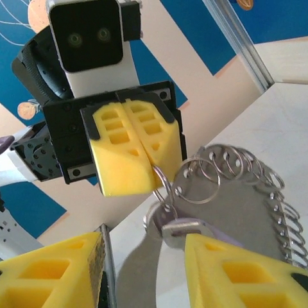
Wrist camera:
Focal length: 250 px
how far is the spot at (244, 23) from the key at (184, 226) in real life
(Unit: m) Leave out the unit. 0.776
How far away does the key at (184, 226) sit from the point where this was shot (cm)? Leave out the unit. 12.2
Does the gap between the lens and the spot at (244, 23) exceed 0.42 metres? yes
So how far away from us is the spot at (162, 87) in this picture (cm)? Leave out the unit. 19.7
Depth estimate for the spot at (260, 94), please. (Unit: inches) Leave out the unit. 34.3
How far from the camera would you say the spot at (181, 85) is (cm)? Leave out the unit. 79.2
